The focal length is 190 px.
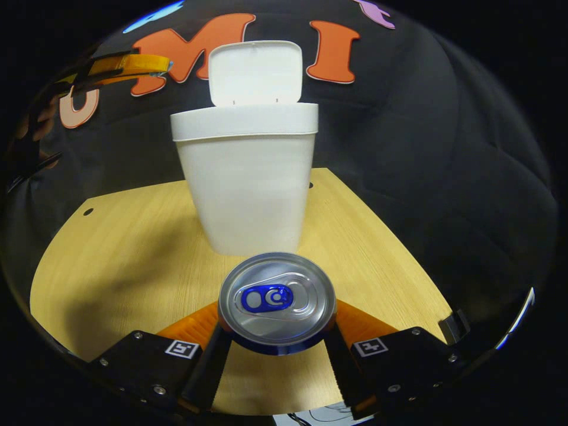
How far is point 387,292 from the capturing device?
0.835ft

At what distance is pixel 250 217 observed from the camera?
0.277 meters

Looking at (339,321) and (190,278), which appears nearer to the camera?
(339,321)

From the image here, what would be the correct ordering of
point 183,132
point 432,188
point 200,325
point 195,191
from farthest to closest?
point 432,188 → point 195,191 → point 183,132 → point 200,325

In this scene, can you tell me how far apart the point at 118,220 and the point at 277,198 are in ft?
1.683

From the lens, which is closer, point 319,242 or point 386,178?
point 319,242

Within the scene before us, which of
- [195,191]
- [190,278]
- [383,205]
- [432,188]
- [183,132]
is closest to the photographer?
[183,132]

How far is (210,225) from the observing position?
29.1 cm

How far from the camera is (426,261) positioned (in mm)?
669

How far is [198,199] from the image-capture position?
26.2 cm

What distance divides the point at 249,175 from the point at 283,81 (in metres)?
0.258

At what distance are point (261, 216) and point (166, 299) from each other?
0.225 m

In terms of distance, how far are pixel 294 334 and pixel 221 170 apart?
213mm

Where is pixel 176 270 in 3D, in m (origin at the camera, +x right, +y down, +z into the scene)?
(-0.198, 0.119, 0.295)

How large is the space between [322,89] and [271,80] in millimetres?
238

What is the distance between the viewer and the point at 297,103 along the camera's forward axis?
0.180 m

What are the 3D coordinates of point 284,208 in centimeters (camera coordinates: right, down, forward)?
(0.1, -0.7, 27.3)

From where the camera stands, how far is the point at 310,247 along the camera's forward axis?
0.349 metres

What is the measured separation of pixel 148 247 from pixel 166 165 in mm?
364

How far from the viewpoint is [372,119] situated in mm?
540

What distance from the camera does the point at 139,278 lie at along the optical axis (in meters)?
0.263

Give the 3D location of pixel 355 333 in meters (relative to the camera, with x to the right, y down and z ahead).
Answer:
(0.042, 0.077, 0.082)
